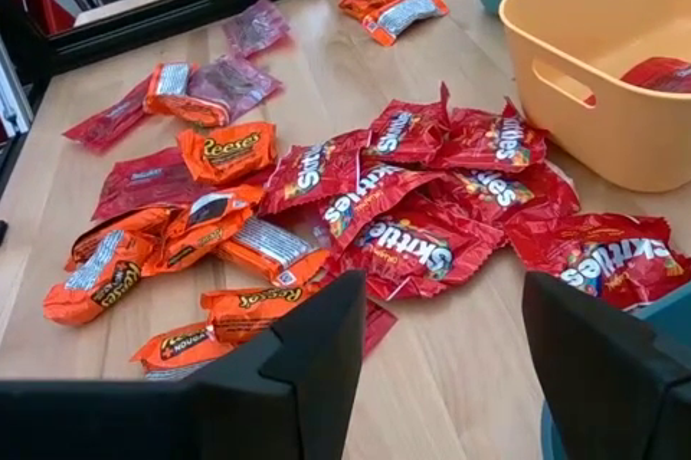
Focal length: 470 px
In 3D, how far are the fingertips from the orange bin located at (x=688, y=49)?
33.0 cm

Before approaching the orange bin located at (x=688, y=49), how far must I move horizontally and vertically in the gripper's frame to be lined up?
right: 19.8 cm; up: 4.2 cm

